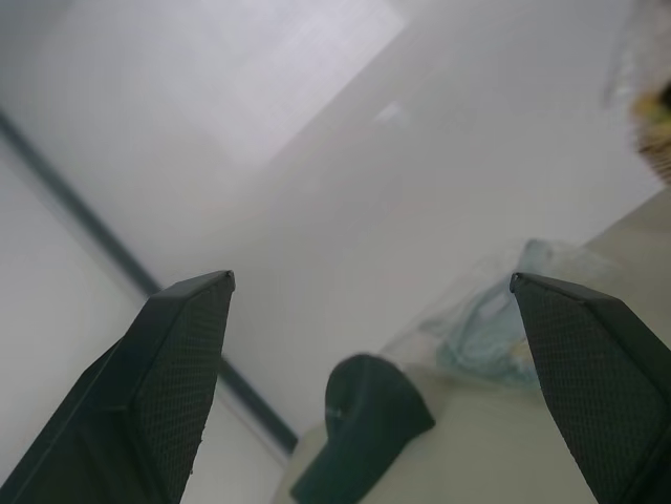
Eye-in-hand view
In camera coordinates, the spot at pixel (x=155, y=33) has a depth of 76.4 cm.
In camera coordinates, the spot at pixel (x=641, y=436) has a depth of 6.3 cm.
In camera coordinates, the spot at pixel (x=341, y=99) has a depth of 70.5 cm.
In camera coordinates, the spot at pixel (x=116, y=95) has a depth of 79.6 cm.
